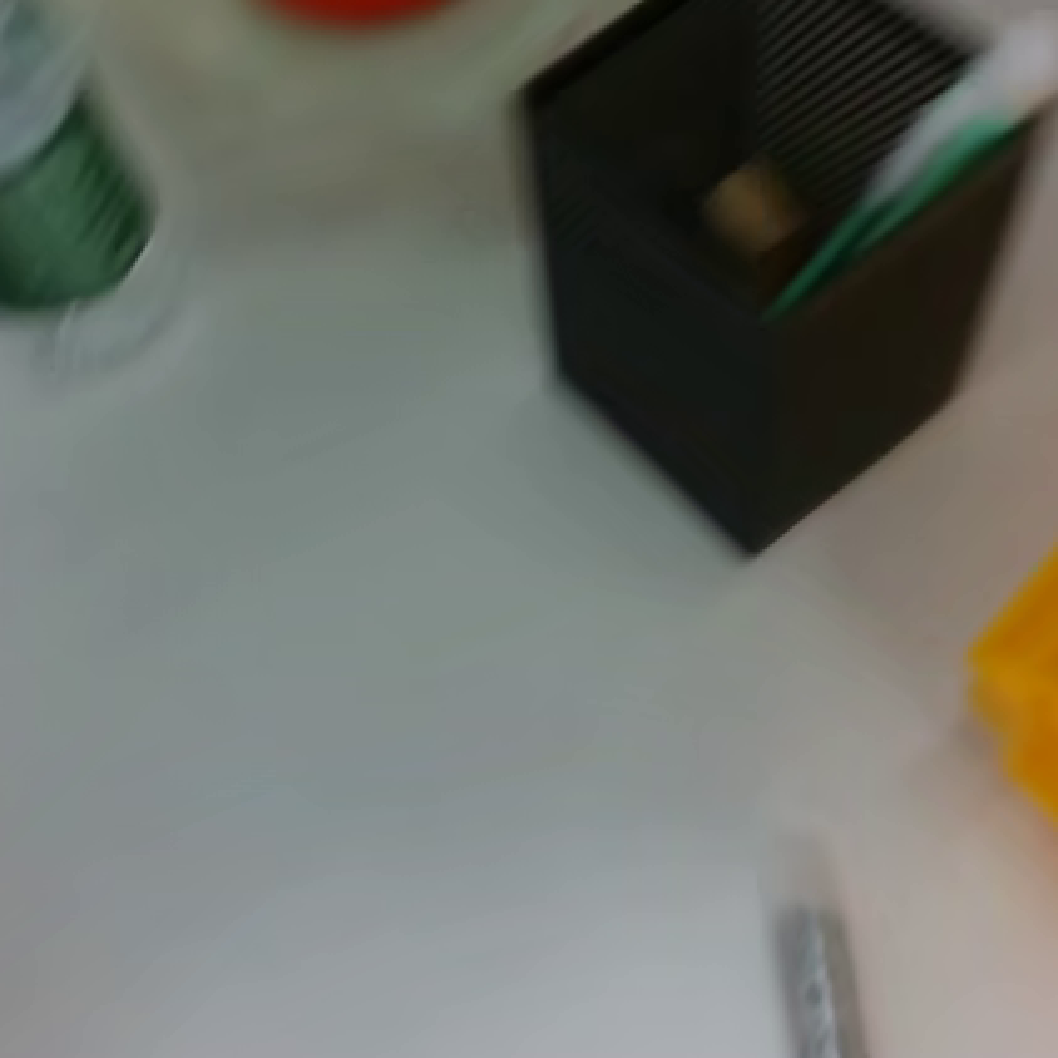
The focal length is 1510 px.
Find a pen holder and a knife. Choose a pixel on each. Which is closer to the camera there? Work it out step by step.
Pen holder: pixel (775, 254), depth: about 36.1 cm
Knife: pixel (826, 1034), depth: about 30.8 cm
Depths: 30.8 < 36.1
Closer: knife
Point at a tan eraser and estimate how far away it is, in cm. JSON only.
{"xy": [750, 209], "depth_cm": 36.4}
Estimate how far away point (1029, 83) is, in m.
0.27
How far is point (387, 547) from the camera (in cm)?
36.7
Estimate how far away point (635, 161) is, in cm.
32.8
